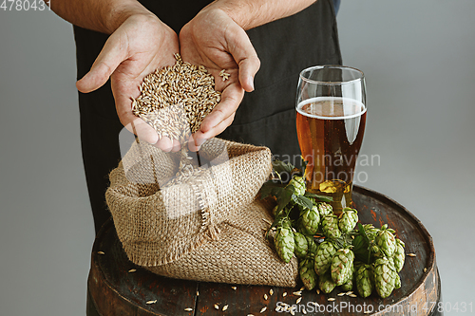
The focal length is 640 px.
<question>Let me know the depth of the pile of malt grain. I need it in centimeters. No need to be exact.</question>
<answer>89</answer>
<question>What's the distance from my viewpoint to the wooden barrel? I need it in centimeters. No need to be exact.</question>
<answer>72</answer>
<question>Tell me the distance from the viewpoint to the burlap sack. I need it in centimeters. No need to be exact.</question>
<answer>73</answer>
